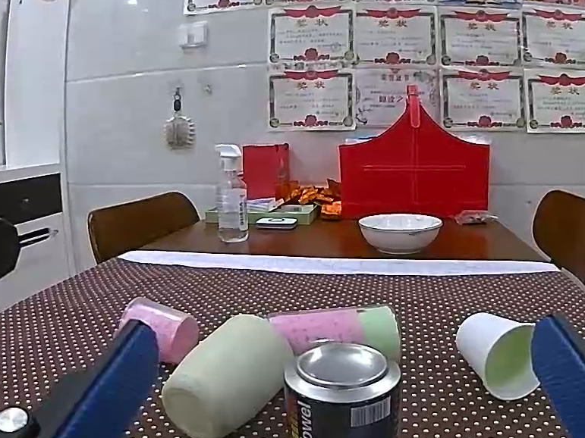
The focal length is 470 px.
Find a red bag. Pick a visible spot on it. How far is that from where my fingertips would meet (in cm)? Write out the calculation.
Where the fingertips would meet: pixel (349, 317), depth ≈ 12.9 cm
Red bag: pixel (413, 173), depth ≈ 124.3 cm
Forward = object depth − fingertip depth = 124.3 − 12.9 = 111.4 cm
Right of the fingertips ≈ 18.2 cm
Down from the fingertips ≈ -7.5 cm
Total distance = √(forward² + right² + down²) = √(111.4² + 18.2² + (-7.5)²) = 113.1 cm
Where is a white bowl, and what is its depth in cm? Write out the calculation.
Pixel: (399, 231)
Opposite edges: (362, 234), (437, 234)
Apparent span = 437 − 362 = 75 px
Actual span ≈ 14.6 cm
Distance from the camera = focal length × actual span / apparent span = 470 × 14.6 / 75 = 91.5 cm
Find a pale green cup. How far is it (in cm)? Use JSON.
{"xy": [224, 377], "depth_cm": 31.9}
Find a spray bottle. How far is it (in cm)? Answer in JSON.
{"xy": [231, 204], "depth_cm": 101.6}
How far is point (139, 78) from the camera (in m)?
1.50
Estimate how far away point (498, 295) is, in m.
0.65
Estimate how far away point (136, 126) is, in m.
1.52
